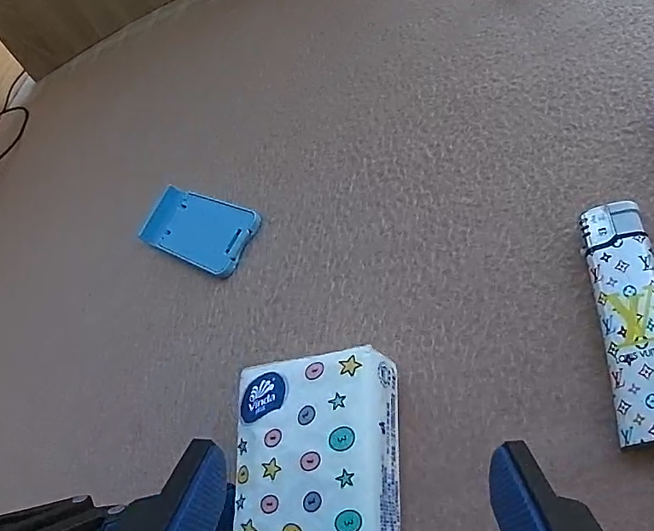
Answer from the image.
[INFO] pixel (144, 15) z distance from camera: 51 centimetres
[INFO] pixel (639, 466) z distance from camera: 13 centimetres
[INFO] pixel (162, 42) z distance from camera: 44 centimetres
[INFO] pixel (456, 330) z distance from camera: 18 centimetres
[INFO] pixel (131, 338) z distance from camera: 27 centimetres
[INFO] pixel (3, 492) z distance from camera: 28 centimetres
